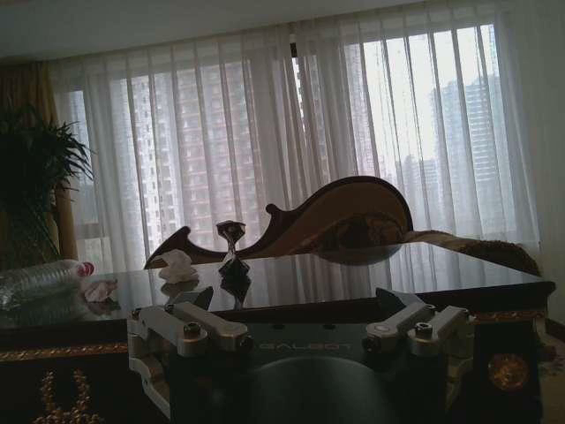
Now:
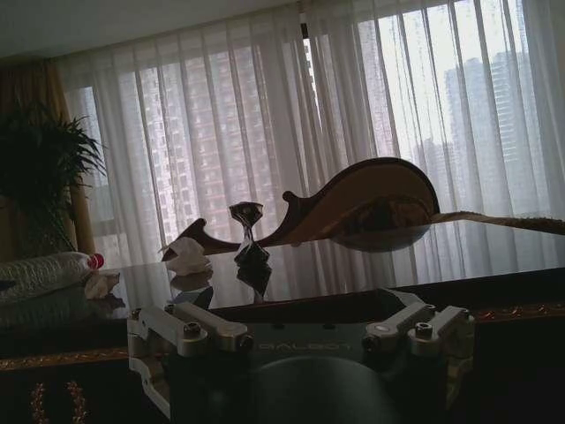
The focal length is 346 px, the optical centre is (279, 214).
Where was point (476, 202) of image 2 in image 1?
[448, 221]
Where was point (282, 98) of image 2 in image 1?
[269, 113]
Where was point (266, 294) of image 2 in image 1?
[245, 302]
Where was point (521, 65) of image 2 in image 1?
[493, 96]
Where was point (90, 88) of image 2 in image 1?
[80, 92]
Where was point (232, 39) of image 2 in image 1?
[224, 53]
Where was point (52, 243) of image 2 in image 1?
[35, 244]
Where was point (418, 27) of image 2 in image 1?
[400, 54]
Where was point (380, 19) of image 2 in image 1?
[365, 44]
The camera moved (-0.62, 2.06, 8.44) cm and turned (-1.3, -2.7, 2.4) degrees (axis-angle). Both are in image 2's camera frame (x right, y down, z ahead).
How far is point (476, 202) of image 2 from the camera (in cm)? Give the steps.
Same point in image 1: (448, 221)
Lens distortion: small
Without the rotation = (448, 221) rotated by (1.3, 2.7, -2.4) degrees = (469, 206)
Shift in x = 469 - 476 = -7 px, too small to triangulate
Depth by eye ≈ 244.8 cm
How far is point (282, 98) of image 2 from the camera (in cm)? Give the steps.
Same point in image 1: (269, 113)
Lens distortion: small
Without the rotation = (269, 113) rotated by (1.3, 2.7, -2.4) degrees = (281, 105)
Shift in y = 105 - 98 = 7 px, too small to triangulate
Depth by eye ≈ 259.1 cm
